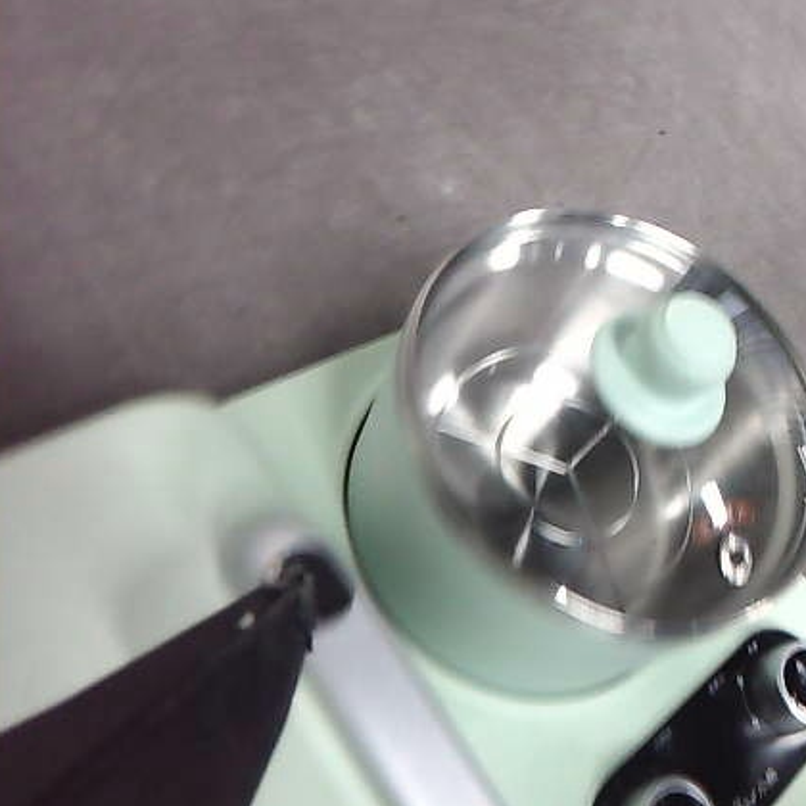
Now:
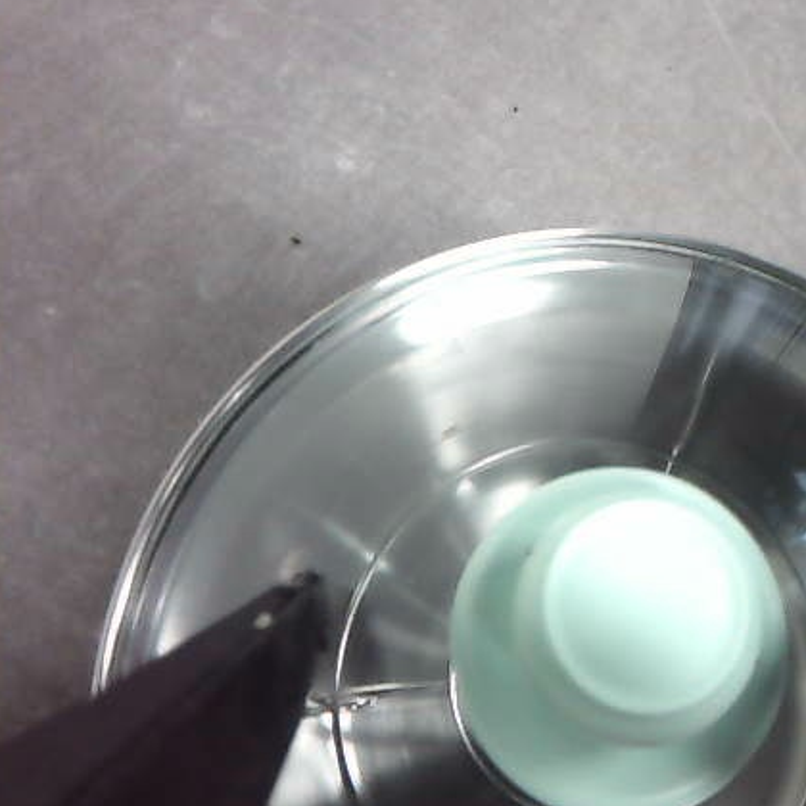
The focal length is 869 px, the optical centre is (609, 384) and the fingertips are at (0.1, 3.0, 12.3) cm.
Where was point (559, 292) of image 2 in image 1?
[647, 269]
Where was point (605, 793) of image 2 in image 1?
[662, 424]
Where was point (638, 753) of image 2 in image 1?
[682, 405]
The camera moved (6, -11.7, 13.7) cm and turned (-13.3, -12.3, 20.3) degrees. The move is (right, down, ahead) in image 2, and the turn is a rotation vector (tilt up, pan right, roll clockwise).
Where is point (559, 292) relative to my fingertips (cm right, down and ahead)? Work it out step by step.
In image 1: (647, 269)
Lens distortion: small
Corrected for the turn = (647, 269) rotated by (13.3, 12.3, -20.3) degrees = (759, 9)
Disparity in y = 9 - 292 = -283 px
Pixels from centre = 9 - 384 = -375 px
Depth = (focal length * move down - pixels from centre * move ahead) / disparity = (869 * (-11.7) - (-375) * 13.7) / (-283) = (-10167.3 - (-5137.5)) / (-283) = -5029.8 / (-283) = 17.8 cm
Right of the camera = (x - centre x) * depth / focal length = (559 - 609) * 17.8 / 869 = -1.0 cm
Down from the camera = (y - centre y) * depth / focal length = (292 - 384) * 17.8 / 869 = -1.9 cm
Offset = (right, down, depth) - fingertips = (-1.0, -1.9, 17.8) - (0.1, 3.0, 12.3) = (-1.1, -4.9, 5.5) cm
If I closed now, would that point be between the fingertips? no
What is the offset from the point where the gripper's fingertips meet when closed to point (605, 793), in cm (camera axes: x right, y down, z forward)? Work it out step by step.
In image 1: (662, 424)
Lens distortion: small
Corrected for the turn = (662, 424) rotated by (13.3, 12.3, -20.3) degrees = (829, 165)
Disparity in y = 165 - 793 = -628 px
Pixels from centre = 165 - 384 = -219 px
Depth = (focal length * move down - pixels from centre * move ahead) / disparity = (869 * (-11.7) - (-219) * 13.7) / (-628) = (-10167.3 - (-3000.3)) / (-628) = -7167 / (-628) = 11.4 cm
Right of the camera = (x - centre x) * depth / focal length = (605 - 609) * 11.4 / 869 = -0.1 cm
Down from the camera = (y - centre y) * depth / focal length = (793 - 384) * 11.4 / 869 = 5.4 cm
Offset = (right, down, depth) - fingertips = (-0.1, 5.4, 11.4) - (0.1, 3.0, 12.3) = (-0.2, 2.4, -0.9) cm
If I closed now, would that point be between the fingertips? no
